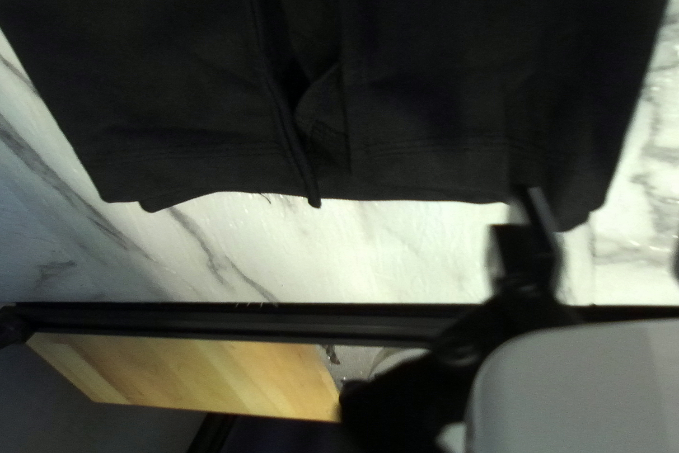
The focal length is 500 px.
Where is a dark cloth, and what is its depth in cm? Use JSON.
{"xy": [426, 82], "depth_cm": 17.1}
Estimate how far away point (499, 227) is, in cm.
14.5
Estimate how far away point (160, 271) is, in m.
0.300
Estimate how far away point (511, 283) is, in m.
0.114
